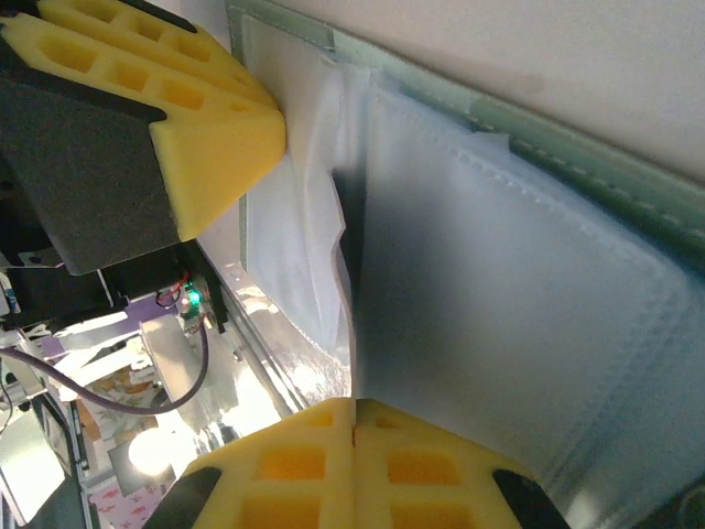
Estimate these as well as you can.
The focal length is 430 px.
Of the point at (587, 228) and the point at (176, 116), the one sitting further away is the point at (176, 116).
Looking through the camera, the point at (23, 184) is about 95 mm away.
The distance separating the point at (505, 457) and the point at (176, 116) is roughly 93 mm.
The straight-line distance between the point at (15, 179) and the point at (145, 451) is 1341 mm.
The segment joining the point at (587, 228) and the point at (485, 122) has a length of 22 mm.
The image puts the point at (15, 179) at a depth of 94 mm.
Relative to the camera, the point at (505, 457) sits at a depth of 66 mm.
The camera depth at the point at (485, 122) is 67 mm.
